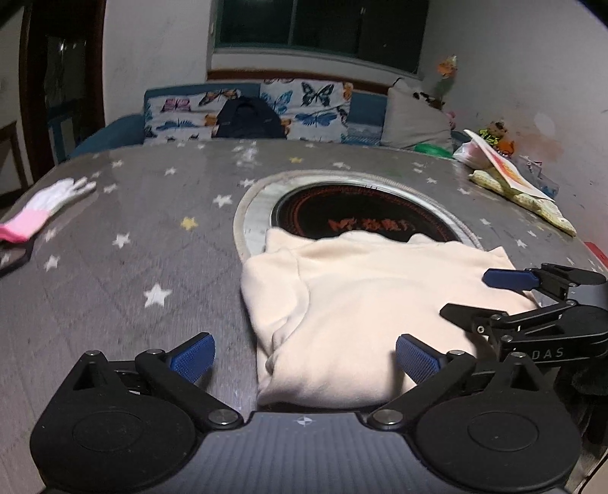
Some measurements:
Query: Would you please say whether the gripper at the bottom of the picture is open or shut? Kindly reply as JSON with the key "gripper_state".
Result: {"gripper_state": "open"}
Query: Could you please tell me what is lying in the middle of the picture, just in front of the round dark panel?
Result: It is a soft, cream-coloured piece of cloth.
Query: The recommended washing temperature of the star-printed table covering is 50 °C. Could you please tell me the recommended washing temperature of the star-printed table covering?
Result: The recommended washing temperature is 50 °C.
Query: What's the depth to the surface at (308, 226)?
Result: 30.5 cm
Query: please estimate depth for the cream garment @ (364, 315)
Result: 17.8 cm
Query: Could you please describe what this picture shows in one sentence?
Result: A black gripper with blue pads faces a crumpled cream cloth on a grey, star-printed table, with another black gripper at the right and a blue sofa with butterfly-print cushions behind.
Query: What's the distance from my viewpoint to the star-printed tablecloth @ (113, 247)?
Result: 23.5 cm
